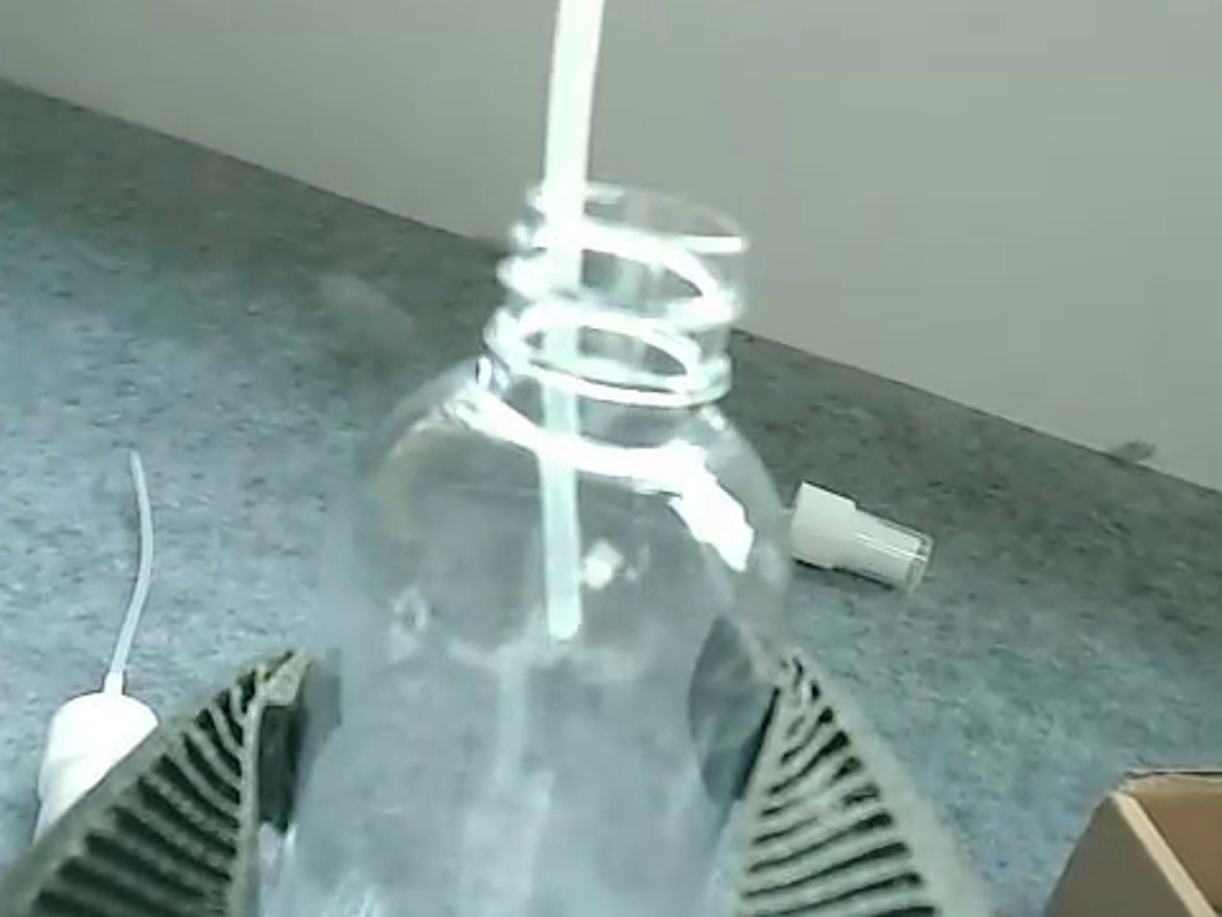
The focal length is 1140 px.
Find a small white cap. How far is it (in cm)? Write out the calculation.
Position in the image: (836, 536)
Edge pixels: (793, 517), (926, 568)
Size in the image = sqrt((926 - 793)^2 + (568 - 517)^2) = 142 px
True size ≈ 4.1 cm
Depth = focal length * true size / size in the image = 1140 * 4.1 / 142 = 32.9 cm
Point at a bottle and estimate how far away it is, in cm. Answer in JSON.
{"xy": [530, 747], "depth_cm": 9.6}
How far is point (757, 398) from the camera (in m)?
0.43
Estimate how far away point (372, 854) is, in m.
0.10
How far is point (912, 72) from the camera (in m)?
0.41
